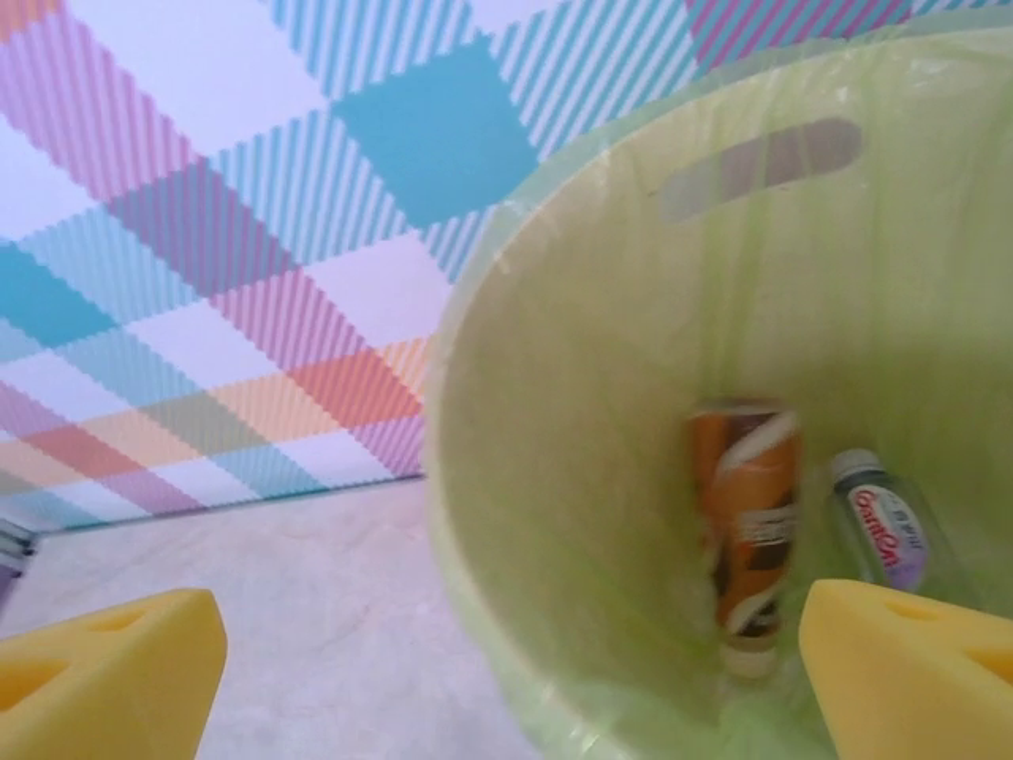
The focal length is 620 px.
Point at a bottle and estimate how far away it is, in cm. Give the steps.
Location: (895, 542)
Opposite edges: (851, 560), (932, 517)
Size in pixels = √((932 − 851)² + (560 − 517)²) = 92 px
True size ≈ 5.5 cm
Depth = focal length × true size / size in pixels = 620 × 5.5 / 92 = 37.1 cm
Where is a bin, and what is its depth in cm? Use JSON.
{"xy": [789, 230], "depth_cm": 29.6}
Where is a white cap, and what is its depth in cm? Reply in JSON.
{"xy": [857, 459], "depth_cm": 39.2}
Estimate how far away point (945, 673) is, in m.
0.064
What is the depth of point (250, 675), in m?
0.545
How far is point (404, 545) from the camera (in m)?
0.559
